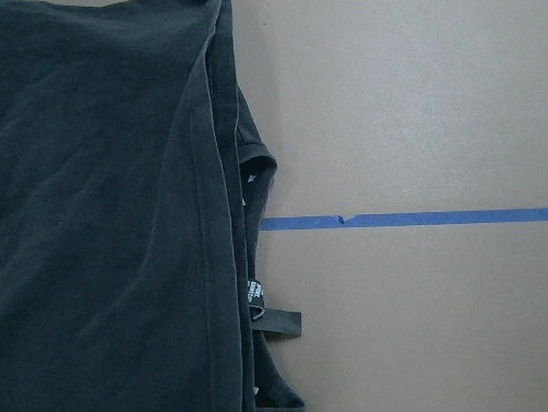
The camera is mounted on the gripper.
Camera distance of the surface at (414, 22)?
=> 44.0 centimeters
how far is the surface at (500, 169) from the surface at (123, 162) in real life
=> 28.9 centimeters
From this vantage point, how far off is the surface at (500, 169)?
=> 38.3 centimeters
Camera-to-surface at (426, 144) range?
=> 39.5 centimeters
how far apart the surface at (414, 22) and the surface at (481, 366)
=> 28.8 centimeters
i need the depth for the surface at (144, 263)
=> 35.8 centimeters
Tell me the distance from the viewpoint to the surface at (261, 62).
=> 43.6 centimeters
